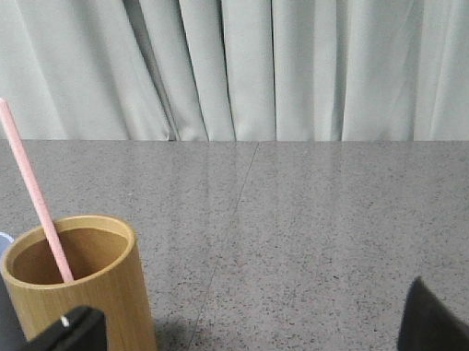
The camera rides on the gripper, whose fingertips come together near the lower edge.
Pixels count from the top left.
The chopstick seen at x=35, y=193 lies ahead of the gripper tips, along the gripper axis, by 0.194m.
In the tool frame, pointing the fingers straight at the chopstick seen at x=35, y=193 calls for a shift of 0.143m left and 0.026m down.
